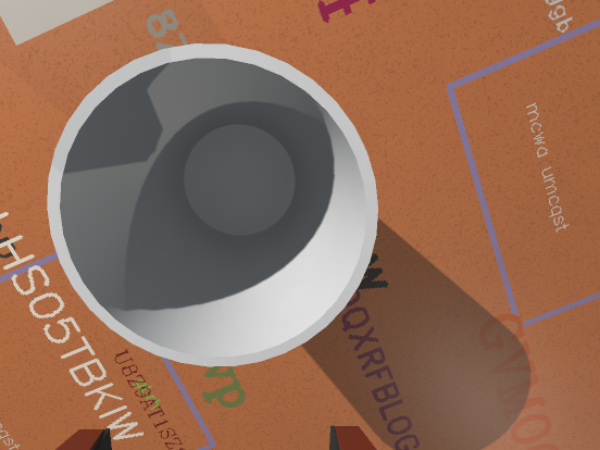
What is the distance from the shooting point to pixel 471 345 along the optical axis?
21.8 cm

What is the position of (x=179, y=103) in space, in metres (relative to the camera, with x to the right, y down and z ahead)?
(-0.037, -0.037, 0.124)

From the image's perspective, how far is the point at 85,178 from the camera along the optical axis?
0.343 ft

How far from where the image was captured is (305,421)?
0.221m

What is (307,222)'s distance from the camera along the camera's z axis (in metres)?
0.156

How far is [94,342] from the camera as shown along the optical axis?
20.1cm

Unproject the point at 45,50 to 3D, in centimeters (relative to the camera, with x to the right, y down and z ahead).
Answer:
(-10.9, -7.4, 17.1)

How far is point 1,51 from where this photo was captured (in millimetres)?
170

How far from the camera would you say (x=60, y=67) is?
0.567 feet

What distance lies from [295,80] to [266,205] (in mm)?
99

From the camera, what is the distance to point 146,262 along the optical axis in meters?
0.130
